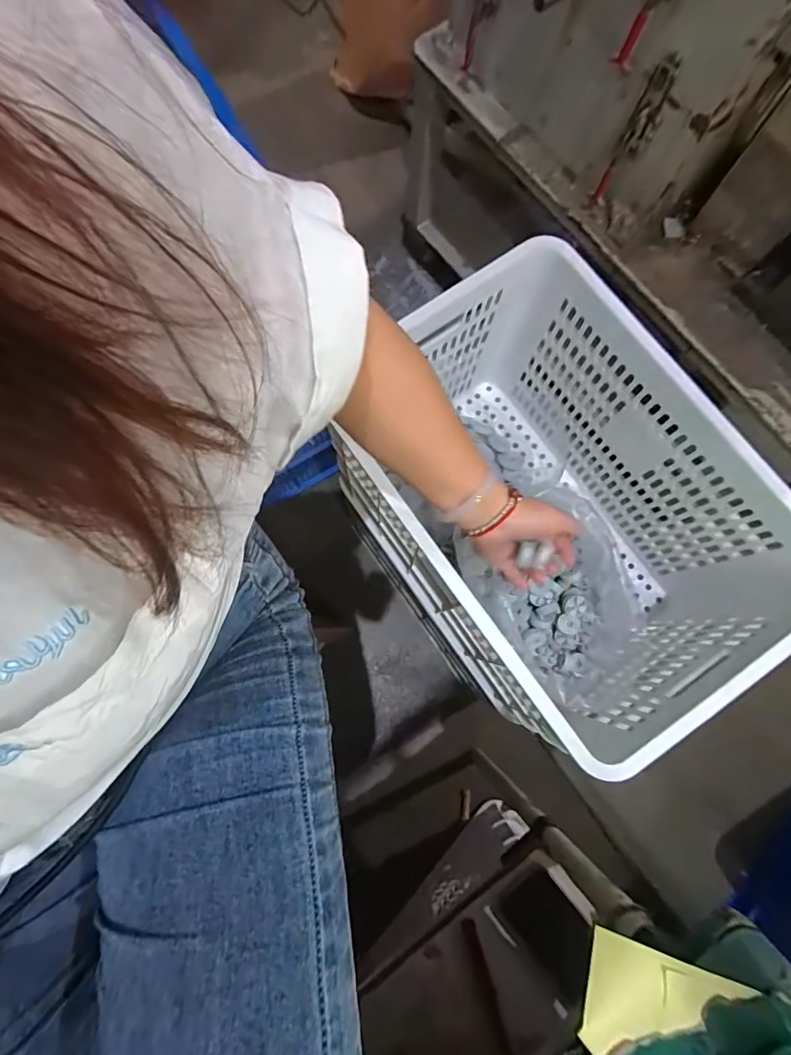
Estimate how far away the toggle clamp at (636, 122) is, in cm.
65.9
